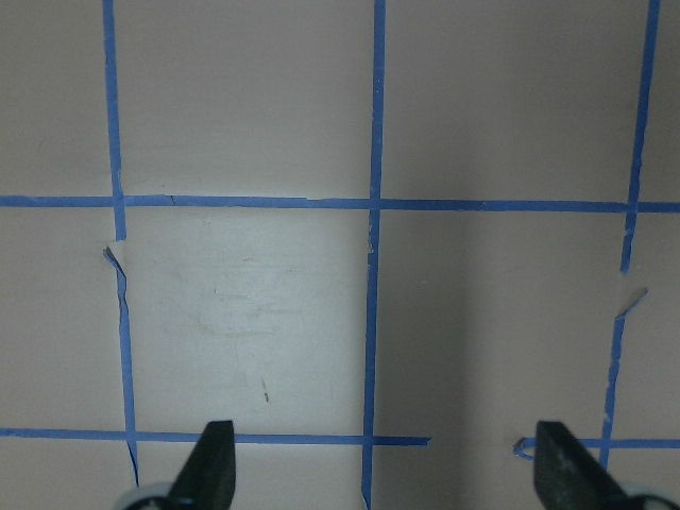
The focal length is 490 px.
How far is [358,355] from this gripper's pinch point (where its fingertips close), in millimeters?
330

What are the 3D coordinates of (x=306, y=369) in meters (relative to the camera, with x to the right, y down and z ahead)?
(-0.036, 0.112, 0.491)

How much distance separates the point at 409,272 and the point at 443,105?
15.7 cm

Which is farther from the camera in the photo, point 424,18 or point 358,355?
point 358,355

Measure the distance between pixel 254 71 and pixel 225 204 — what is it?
4.85 inches

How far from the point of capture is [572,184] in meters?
0.459

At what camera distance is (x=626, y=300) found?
1.565 ft

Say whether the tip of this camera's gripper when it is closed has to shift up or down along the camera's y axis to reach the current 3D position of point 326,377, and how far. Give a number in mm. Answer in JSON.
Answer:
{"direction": "down", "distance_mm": 63}

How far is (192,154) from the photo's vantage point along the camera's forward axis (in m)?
0.457

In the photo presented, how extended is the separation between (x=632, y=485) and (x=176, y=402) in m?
0.476

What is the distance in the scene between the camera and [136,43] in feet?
1.450

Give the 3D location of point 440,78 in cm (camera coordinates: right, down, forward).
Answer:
(8.8, -16.2, 44.5)

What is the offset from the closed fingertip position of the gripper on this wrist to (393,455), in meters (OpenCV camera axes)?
(0.040, 0.146, 0.344)

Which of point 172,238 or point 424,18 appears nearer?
point 424,18

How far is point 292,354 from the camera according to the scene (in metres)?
0.488

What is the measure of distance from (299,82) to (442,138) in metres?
0.140

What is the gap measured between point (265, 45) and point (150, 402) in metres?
0.363

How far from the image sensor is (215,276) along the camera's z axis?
47.6 cm

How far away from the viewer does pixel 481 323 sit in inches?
18.96

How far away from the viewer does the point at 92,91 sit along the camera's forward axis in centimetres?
44.9

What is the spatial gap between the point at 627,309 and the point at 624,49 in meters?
0.242

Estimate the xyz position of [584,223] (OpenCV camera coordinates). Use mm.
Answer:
(228, -31, 465)

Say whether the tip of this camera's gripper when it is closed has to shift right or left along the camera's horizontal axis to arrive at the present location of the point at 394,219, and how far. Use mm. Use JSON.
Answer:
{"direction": "right", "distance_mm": 37}

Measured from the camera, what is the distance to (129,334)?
48.6cm
